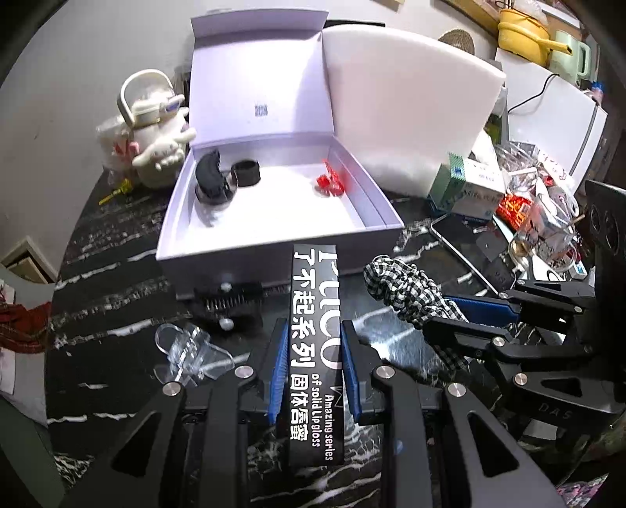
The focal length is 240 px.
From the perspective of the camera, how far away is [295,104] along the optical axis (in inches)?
12.25

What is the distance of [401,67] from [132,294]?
417 millimetres

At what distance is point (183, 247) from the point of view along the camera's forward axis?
23.5 cm

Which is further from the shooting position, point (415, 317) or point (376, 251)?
point (376, 251)

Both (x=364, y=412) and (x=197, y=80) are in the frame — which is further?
(x=197, y=80)

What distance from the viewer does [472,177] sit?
0.27 m

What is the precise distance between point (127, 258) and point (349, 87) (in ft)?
1.25

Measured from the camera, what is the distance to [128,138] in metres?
0.23

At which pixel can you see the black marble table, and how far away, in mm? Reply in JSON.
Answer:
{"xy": [117, 305], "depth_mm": 193}

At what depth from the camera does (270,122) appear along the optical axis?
12.27 inches

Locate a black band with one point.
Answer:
(245,172)

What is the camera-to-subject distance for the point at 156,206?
0.29m

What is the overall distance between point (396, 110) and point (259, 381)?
34.1 centimetres

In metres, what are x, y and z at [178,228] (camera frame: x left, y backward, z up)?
(0.142, -0.226, 0.038)

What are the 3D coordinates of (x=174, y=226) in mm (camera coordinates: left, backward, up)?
(139, -213, 39)

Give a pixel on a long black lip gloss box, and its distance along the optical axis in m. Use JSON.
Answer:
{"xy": [315, 313], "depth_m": 0.117}

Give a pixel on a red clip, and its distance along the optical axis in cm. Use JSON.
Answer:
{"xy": [331, 182], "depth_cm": 31.3}

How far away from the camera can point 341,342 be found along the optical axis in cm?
11.1

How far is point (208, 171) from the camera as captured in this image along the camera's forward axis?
0.25 meters

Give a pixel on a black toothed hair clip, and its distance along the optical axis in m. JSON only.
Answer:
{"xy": [231, 303], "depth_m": 0.186}

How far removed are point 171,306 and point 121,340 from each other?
0.225 ft

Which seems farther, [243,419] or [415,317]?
[415,317]

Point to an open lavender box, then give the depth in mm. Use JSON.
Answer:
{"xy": [274, 219], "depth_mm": 283}
